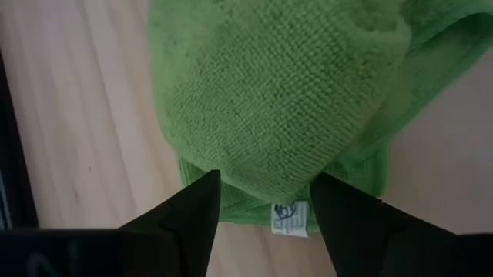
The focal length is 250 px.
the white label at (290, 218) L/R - Right
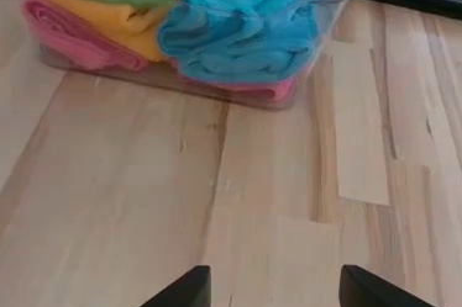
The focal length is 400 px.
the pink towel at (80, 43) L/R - Left
